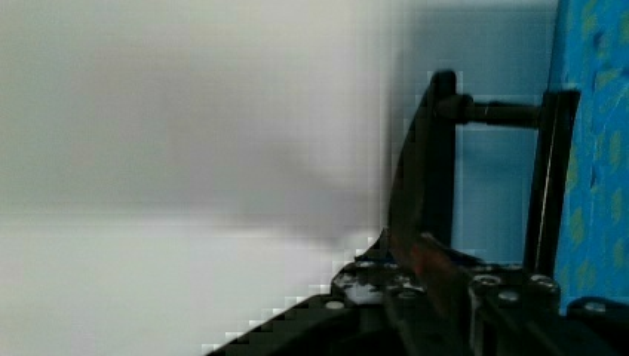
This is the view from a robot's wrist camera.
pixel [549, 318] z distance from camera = 0.10 m
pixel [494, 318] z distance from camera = 0.11 m
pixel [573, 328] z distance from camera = 0.09 m
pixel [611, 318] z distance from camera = 0.10 m
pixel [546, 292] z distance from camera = 0.12 m
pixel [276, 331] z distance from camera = 0.10 m
